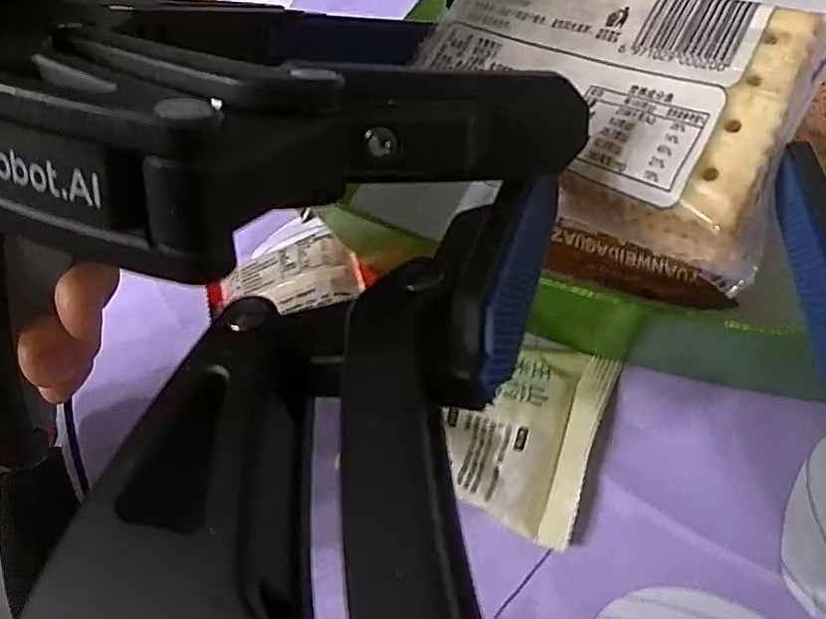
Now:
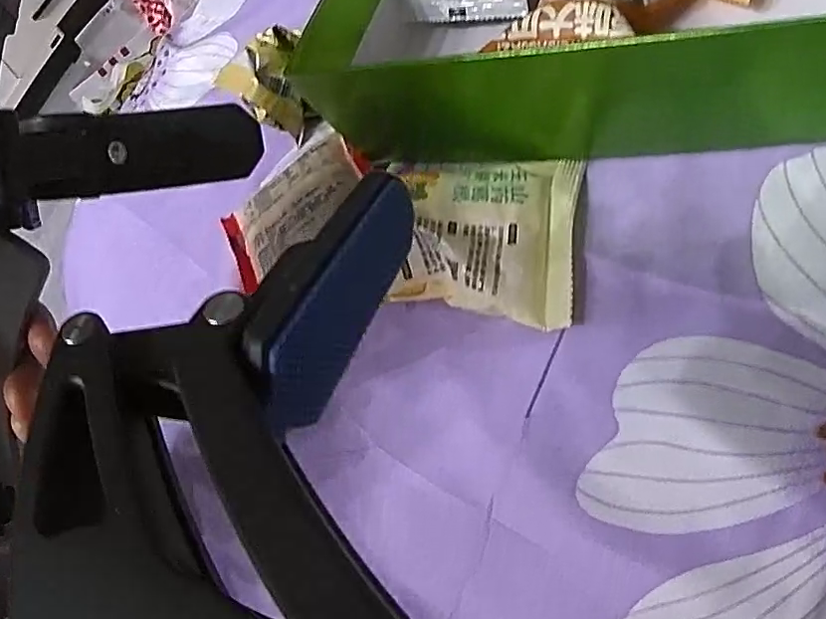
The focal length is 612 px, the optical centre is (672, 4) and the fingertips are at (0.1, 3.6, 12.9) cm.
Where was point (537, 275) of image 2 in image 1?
[540, 486]
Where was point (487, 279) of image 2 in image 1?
[482, 483]
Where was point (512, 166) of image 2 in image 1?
[536, 356]
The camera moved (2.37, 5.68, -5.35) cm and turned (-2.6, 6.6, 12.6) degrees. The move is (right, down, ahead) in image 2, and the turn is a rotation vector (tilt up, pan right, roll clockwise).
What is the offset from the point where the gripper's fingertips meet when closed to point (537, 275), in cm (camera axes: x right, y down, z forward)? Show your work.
Match in image 1: (540, 486)
Lens distortion: too large to triangulate
Estimated depth ~ 20.2 cm
Right of the camera ~ -4.9 cm
Down from the camera ~ 9.8 cm
Offset = (right, down, depth) - fingertips = (-4.9, 9.8, 20.2) - (0.1, 3.6, 12.9) = (-5.0, 6.2, 7.3) cm
Is that point where the fingertips would close? no
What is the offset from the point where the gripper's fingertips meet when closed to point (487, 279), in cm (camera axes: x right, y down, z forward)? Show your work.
Match in image 1: (482, 483)
Lens distortion: too large to triangulate
Estimated depth ~ 19.5 cm
Right of the camera ~ -6.6 cm
Down from the camera ~ 9.8 cm
Offset = (right, down, depth) - fingertips = (-6.6, 9.8, 19.5) - (0.1, 3.6, 12.9) = (-6.7, 6.2, 6.6) cm
Is that point where the fingertips would close? no
